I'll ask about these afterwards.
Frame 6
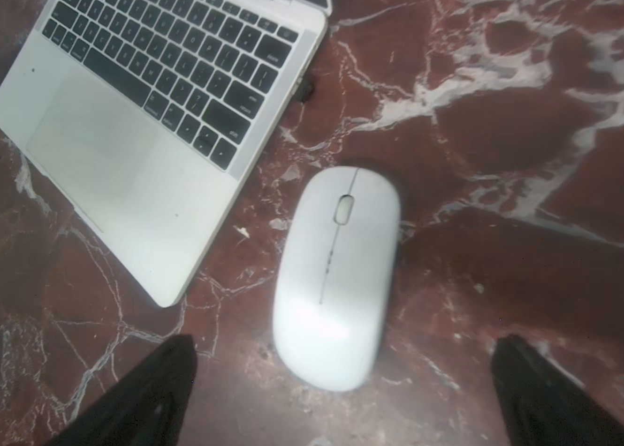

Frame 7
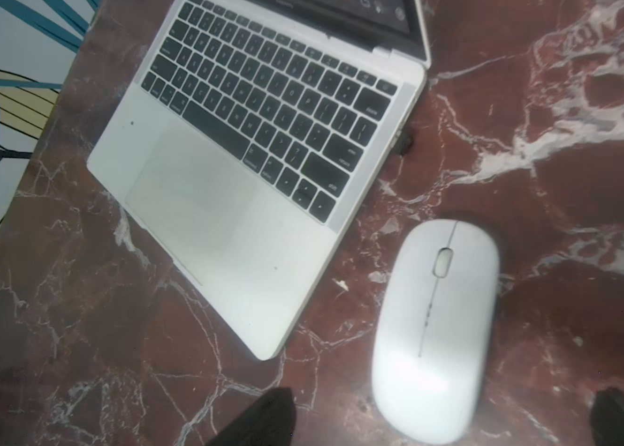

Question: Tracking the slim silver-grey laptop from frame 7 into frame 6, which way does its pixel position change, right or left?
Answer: Left

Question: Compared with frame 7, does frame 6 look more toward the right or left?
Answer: Right

